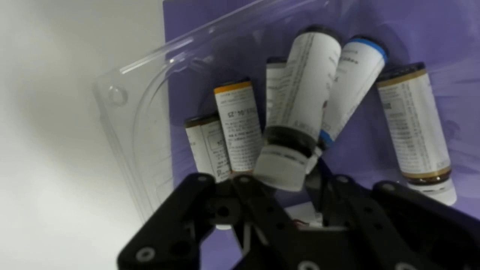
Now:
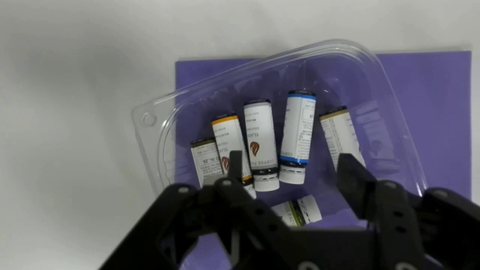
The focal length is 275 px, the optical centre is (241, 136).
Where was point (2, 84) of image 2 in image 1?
out of view
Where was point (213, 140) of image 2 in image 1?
[216, 117]
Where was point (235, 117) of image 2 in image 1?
[247, 84]
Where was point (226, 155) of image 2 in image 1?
[234, 137]
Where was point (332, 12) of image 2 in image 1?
out of view
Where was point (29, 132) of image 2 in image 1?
[5, 100]
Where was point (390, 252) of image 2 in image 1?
on the gripper
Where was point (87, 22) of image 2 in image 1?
out of view
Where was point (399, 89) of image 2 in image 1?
out of view
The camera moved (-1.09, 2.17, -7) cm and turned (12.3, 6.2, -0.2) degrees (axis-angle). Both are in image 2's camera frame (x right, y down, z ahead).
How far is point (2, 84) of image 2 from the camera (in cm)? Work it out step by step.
In image 1: out of view, so can't triangulate
Depth by eye ≈ 30.0 cm
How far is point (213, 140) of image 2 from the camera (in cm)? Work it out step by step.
In image 1: (216, 117)
Lens distortion: small
Corrected for the turn = (216, 117) rotated by (-12.3, -6.2, 0.2) degrees = (185, 176)
Disparity in y = 176 − 140 = 36 px
Pixels from centre = 176 − 136 = 40 px
Depth = (focal length × move down − pixels from centre × move ahead) ÷ disparity = (275 × 2.17 − 40 × (-7)) ÷ 36 = (596.75 − (-280)) ÷ 36 = 876.75 ÷ 36 = 24.4 cm
